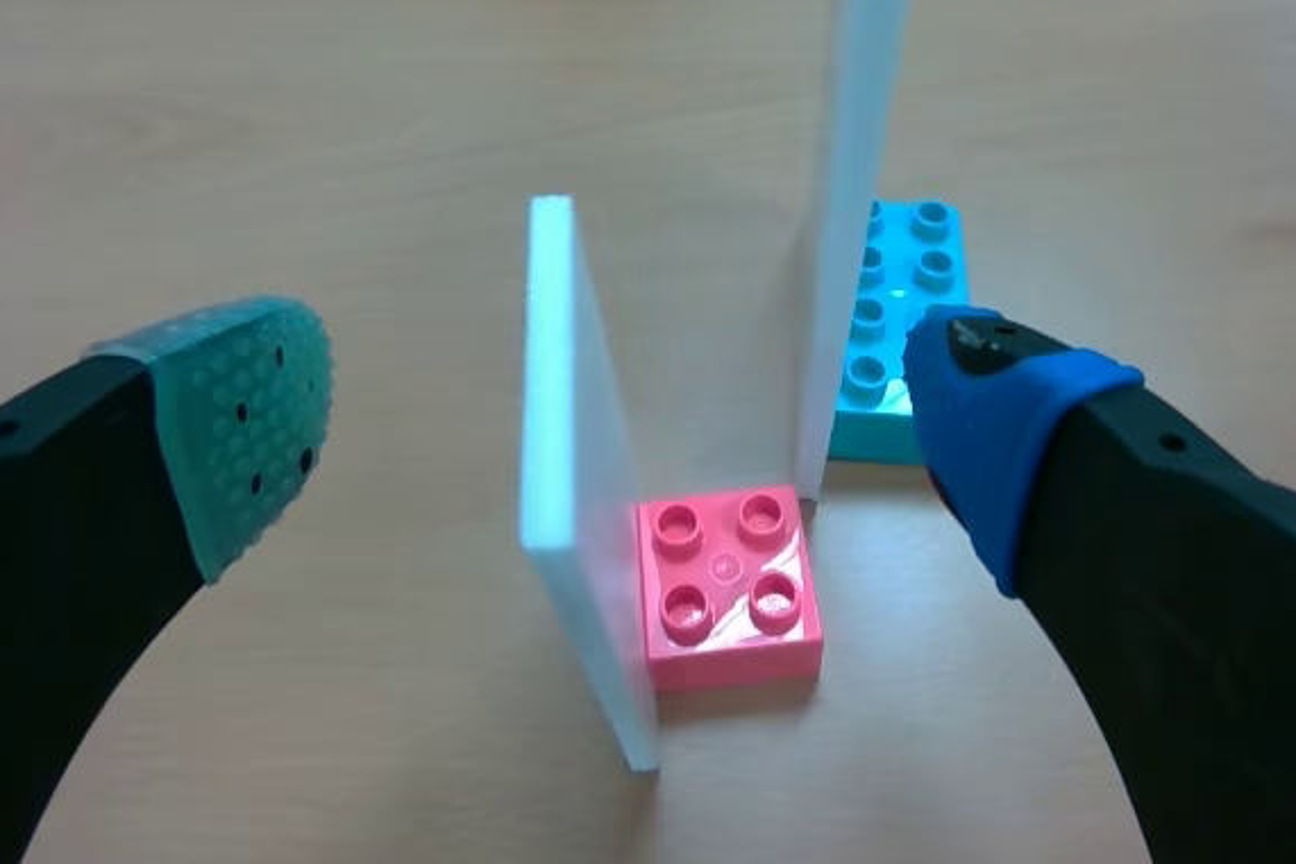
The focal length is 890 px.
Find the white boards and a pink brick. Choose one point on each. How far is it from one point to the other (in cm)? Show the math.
White boards: at (564, 459), depth: about 9.7 cm
Pink brick: at (729, 588), depth: about 16.5 cm
Difference in the image plane: about 4.0 cm
Depth difference = 16.5 - 9.7 = 6.8 cm
Straight-line distance = sqrt(difference in the image plane^2 + depth difference^2) = sqrt(4.0^2 + 6.8^2) = 7.9 cm
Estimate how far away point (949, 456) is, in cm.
11.3
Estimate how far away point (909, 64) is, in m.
0.29
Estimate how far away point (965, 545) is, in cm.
18.8
